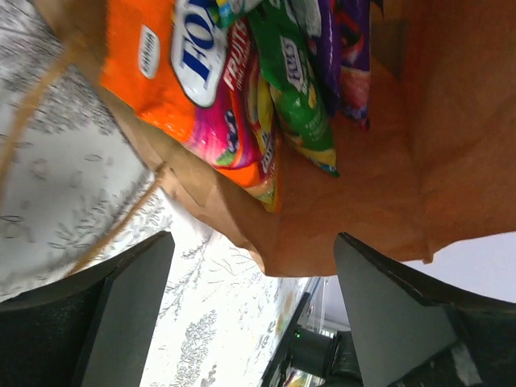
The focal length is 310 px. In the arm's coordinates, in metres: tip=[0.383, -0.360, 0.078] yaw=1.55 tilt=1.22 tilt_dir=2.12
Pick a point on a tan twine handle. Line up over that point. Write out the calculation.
Tan twine handle: at (121, 222)
Where the gripper would land: (144, 215)
Offset right in the picture ≈ -0.017 m
Offset up in the picture ≈ 0.003 m
Picture right, in the arm's axes = (cos(yaw), sin(yaw)) = (cos(1.55), sin(1.55)) = (0.021, 1.000)
Picture up, in the arm's axes = (-sin(yaw), cos(yaw)) = (-1.000, 0.021)
Move = offset right × picture right + offset up × picture up = -0.017 × (0.021, 1.000) + 0.003 × (-1.000, 0.021) = (-0.003, -0.017) m
Target = tip + move = (0.383, -0.360) + (-0.003, -0.017) = (0.380, -0.377) m
Distance to move = √((-0.003)² + (-0.017)²) = 0.017 m
Lined up before moving (within 0.02 m)? 0.017 < 0.02, so yes
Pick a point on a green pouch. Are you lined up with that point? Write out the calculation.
Green pouch: at (298, 89)
Where the gripper would land: (144, 215)
Offset right in the picture ≈ 0.070 m
Offset up in the picture ≈ 0.066 m
Picture right, in the arm's axes = (cos(yaw), sin(yaw)) = (cos(1.55), sin(1.55)) = (0.021, 1.000)
Picture up, in the arm's axes = (-sin(yaw), cos(yaw)) = (-1.000, 0.021)
Move = offset right × picture right + offset up × picture up = 0.070 × (0.021, 1.000) + 0.066 × (-1.000, 0.021) = (-0.065, 0.071) m
Target = tip + move = (0.383, -0.360) + (-0.065, 0.071) = (0.318, -0.289) m
Distance to move = √((-0.065)² + 0.071²) = 0.096 m
Lined up (within 0.02 m)? 0.096 ≥ 0.02, so no
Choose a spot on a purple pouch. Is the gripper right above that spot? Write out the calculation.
Purple pouch: at (347, 48)
Where the gripper would land: (144, 215)
Offset right in the picture ≈ 0.143 m
Offset up in the picture ≈ 0.095 m
Picture right, in the arm's axes = (cos(yaw), sin(yaw)) = (cos(1.55), sin(1.55)) = (0.021, 1.000)
Picture up, in the arm's axes = (-sin(yaw), cos(yaw)) = (-1.000, 0.021)
Move = offset right × picture right + offset up × picture up = 0.143 × (0.021, 1.000) + 0.095 × (-1.000, 0.021) = (-0.092, 0.145) m
Target = tip + move = (0.383, -0.360) + (-0.092, 0.145) = (0.291, -0.215) m
Distance to move = √((-0.092)² + 0.145²) = 0.172 m
Lined up (within 0.02 m)? 0.172 ≥ 0.02, so no
